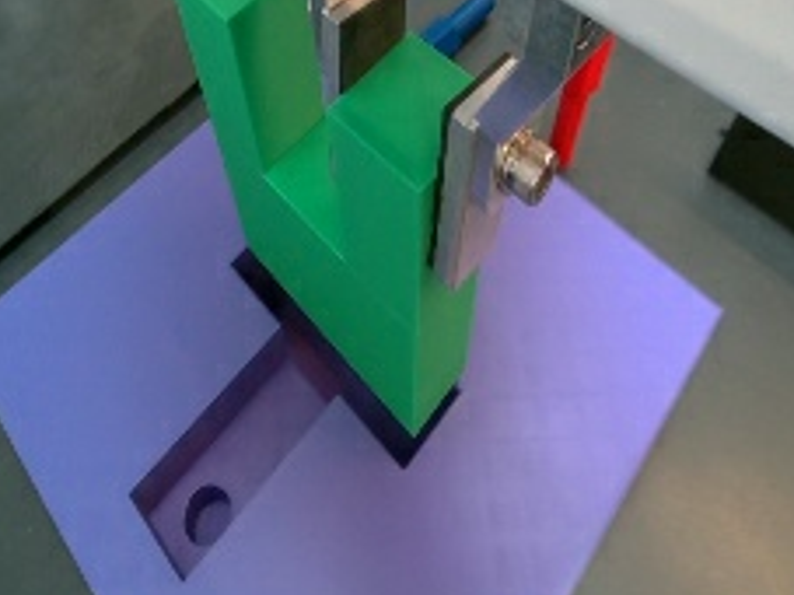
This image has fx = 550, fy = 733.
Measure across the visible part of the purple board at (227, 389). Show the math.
Physical span ≈ 24.2 cm
Edges: (25, 278), (574, 579)
Apparent span = sqrt((574 - 25)^2 + (579 - 278)^2) = 626 px
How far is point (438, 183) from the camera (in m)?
0.125
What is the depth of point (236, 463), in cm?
22.5
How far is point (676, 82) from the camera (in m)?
0.366
